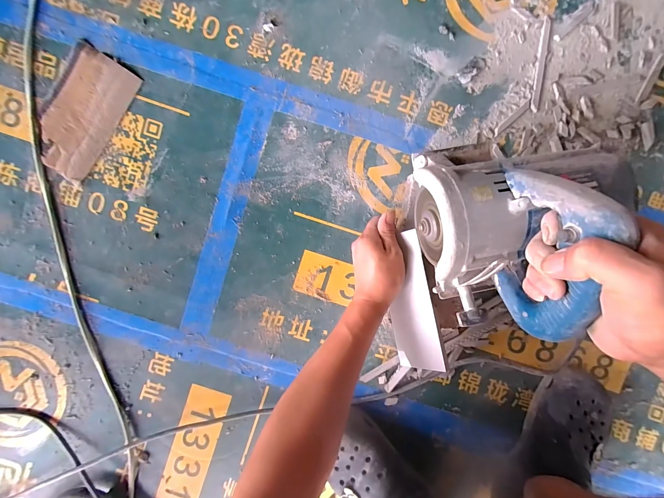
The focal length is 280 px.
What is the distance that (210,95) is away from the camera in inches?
16.87

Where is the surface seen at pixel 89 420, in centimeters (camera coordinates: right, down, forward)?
(-38.1, 26.9, 44.5)

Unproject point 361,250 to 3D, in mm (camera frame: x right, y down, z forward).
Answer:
(38, 2, 368)

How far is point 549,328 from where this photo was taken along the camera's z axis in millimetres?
242

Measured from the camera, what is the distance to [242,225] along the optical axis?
1.442 ft

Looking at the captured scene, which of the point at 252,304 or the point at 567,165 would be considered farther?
the point at 252,304

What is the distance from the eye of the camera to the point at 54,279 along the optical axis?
0.430 meters

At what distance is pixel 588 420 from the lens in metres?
0.411

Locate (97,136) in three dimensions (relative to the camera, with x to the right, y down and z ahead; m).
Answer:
(-0.351, -0.169, 0.425)

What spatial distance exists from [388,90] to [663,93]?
420 mm

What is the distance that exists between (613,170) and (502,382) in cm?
34.4

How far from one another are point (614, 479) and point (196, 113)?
2.913 ft

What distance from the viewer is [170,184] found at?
1.421 ft

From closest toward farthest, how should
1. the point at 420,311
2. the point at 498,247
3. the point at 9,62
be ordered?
the point at 498,247 < the point at 420,311 < the point at 9,62

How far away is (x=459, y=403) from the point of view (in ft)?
1.503

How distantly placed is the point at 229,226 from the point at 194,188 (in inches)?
3.11

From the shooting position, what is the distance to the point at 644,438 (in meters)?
0.464

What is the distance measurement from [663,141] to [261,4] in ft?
2.123

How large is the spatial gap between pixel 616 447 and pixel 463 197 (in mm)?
549

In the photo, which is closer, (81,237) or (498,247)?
(498,247)

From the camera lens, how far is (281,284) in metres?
0.444

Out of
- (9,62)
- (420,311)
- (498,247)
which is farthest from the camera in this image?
(9,62)

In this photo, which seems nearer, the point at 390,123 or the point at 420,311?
the point at 420,311
